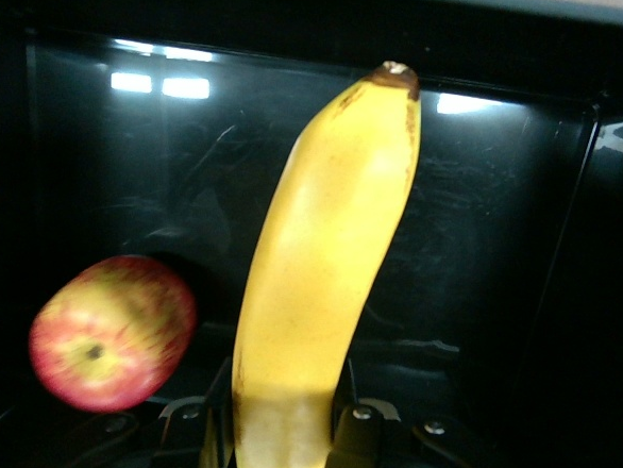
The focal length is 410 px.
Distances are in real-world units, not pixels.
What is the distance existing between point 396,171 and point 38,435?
0.257 meters

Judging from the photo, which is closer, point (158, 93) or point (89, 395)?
point (89, 395)

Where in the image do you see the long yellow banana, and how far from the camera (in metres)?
(320, 288), 0.112 metres

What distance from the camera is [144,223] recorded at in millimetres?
240

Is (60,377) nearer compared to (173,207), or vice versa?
(60,377)

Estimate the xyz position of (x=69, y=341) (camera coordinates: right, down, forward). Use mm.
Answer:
(-109, 49, 185)

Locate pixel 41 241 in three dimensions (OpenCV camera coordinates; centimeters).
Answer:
(-16.3, 0.5, 24.7)

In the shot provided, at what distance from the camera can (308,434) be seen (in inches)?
4.89

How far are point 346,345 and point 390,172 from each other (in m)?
0.051

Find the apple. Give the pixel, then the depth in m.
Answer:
[112,333], 0.182 m

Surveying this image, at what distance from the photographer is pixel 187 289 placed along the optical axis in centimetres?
22.5

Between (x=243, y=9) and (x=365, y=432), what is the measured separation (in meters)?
0.144

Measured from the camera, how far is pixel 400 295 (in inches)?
9.49

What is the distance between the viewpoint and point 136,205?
23.8 centimetres

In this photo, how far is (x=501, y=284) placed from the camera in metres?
0.236

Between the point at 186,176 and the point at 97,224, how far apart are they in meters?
0.064

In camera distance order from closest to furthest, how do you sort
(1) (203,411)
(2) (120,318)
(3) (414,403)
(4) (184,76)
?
(1) (203,411) < (2) (120,318) < (4) (184,76) < (3) (414,403)

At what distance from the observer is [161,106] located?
0.223 meters

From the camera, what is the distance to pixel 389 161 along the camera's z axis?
10.5 centimetres
